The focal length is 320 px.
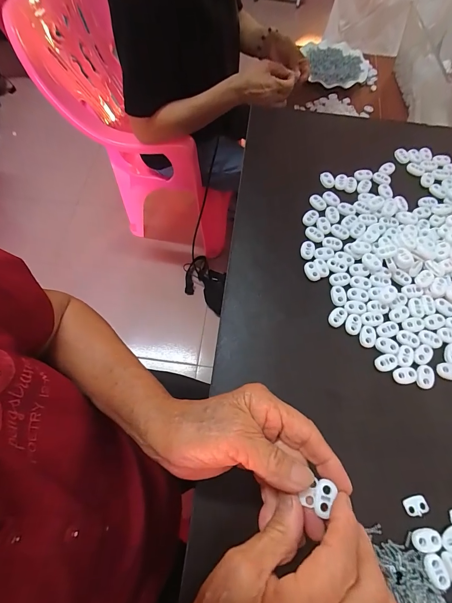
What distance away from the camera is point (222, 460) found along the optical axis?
204 mm

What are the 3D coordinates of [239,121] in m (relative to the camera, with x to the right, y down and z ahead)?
(0.036, -0.474, 0.839)

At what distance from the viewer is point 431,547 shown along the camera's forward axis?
0.823ft

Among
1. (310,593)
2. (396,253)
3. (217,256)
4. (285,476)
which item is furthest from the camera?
(217,256)

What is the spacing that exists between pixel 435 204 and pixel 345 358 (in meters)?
0.230

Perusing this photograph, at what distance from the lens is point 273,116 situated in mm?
436

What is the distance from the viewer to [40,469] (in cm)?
22.2

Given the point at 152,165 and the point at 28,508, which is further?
the point at 152,165

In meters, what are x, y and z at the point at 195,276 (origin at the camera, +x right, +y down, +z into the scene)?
(-0.113, -0.091, 1.175)

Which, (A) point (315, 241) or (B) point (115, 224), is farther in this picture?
(B) point (115, 224)

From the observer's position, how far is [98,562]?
9.91 inches

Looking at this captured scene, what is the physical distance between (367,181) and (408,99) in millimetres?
586

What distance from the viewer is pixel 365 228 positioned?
1.218 ft

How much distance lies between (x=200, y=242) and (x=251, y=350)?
0.912m

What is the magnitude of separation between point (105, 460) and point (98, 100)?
3.306 feet

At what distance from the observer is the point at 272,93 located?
0.650 metres

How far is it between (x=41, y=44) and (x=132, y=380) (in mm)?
968

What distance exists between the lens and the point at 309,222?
0.373m

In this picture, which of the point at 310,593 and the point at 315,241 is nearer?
the point at 310,593

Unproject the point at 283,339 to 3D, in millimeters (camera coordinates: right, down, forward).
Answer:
(59, 39, 327)

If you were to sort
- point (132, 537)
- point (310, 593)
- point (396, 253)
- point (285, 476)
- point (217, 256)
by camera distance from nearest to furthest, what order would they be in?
point (310, 593) < point (285, 476) < point (132, 537) < point (396, 253) < point (217, 256)

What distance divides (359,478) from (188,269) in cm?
99.2

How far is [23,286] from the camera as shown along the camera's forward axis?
28.0 cm
